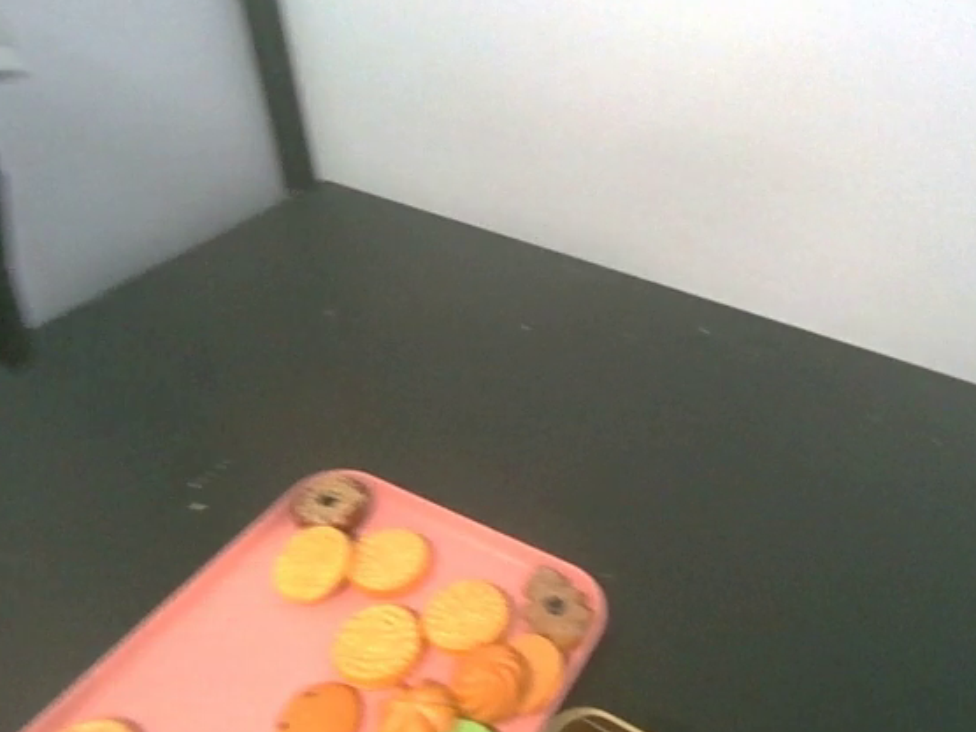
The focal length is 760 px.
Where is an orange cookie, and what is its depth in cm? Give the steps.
Position in the image: (380, 639)
Edges: (346, 678), (410, 613)
Size in pixels = √((410 − 346)² + (678 − 613)²) = 91 px
Physical size ≈ 4.6 cm
Depth = focal length × physical size / size in pixels = 760 × 4.6 / 91 = 38.4 cm
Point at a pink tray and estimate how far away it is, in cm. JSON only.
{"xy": [204, 673], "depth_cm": 40.0}
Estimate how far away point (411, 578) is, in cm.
44.0
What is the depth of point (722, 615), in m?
0.441
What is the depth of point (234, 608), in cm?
43.2
